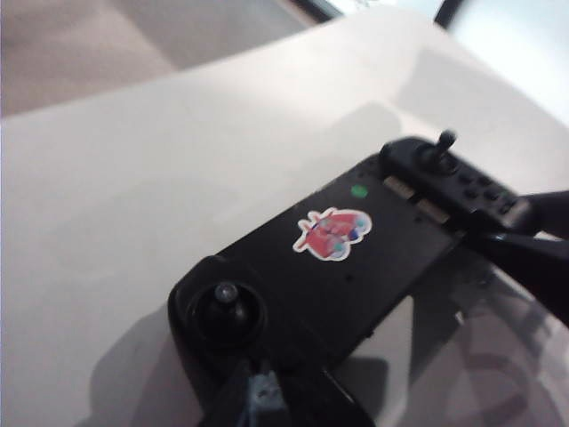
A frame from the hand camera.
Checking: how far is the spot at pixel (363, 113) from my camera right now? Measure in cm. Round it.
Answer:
34 centimeters
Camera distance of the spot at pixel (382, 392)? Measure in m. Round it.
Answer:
0.21 meters
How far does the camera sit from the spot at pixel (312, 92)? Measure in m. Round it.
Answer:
0.34 meters
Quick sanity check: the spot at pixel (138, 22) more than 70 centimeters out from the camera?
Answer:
Yes
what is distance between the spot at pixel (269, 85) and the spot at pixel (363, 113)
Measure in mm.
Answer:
82 millimeters
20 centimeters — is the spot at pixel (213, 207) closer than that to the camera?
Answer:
No
